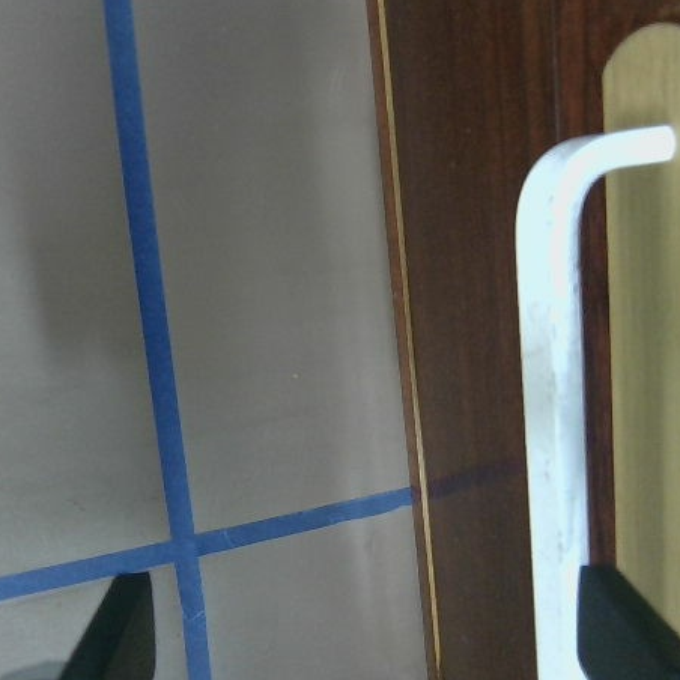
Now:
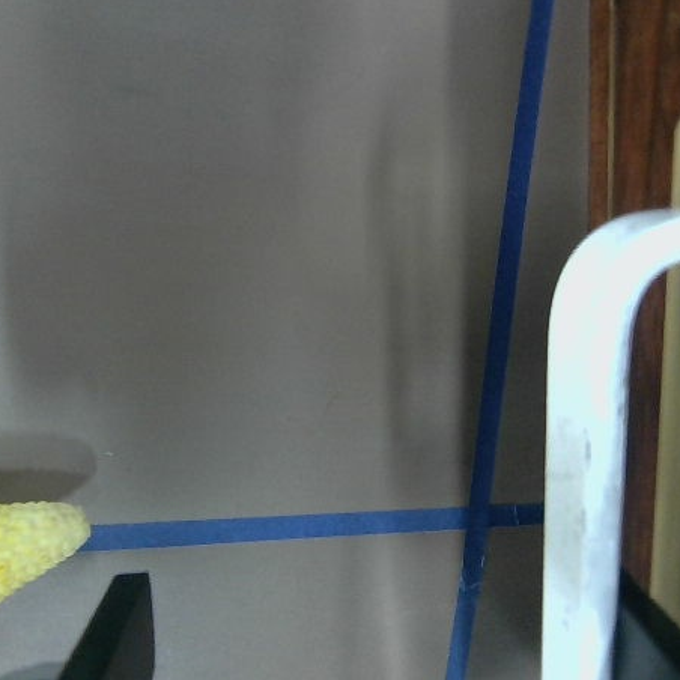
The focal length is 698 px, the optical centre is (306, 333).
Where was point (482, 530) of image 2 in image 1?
[197, 559]
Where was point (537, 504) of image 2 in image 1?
[254, 524]
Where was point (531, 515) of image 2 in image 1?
[250, 535]
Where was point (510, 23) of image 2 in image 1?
[91, 60]
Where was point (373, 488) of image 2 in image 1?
[61, 540]
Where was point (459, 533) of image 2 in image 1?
[172, 566]
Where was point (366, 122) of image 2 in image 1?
out of view
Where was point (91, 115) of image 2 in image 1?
out of view
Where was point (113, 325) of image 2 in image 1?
out of view
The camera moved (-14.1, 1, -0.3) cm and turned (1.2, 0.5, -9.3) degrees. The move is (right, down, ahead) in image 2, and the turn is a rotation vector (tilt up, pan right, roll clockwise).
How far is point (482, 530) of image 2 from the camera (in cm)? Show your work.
Match in image 1: (197, 559)
Lens distortion: small
Corrected for the turn = (197, 559) rotated by (-1.2, -0.5, 9.3) degrees = (153, 554)
Shift in x = 153 - 482 = -329 px
Pixels from centre = 153 - 306 = -153 px
Depth = (focal length * move right - pixels from centre * move ahead) / shift = (698 * (-14.1) - (-153) * (-0.3)) / (-329) = (-9841.8 - 45.9) / (-329) = -9887.7 / (-329) = 30.1 cm
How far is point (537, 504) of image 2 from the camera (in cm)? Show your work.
Match in image 1: (254, 524)
Lens distortion: small
Corrected for the turn = (254, 524) rotated by (-1.2, -0.5, 9.3) degrees = (216, 528)
Shift in x = 216 - 537 = -321 px
Pixels from centre = 216 - 306 = -90 px
Depth = (focal length * move right - pixels from centre * move ahead) / shift = (698 * (-14.1) - (-90) * (-0.3)) / (-321) = (-9841.8 - 27) / (-321) = -9868.8 / (-321) = 30.7 cm
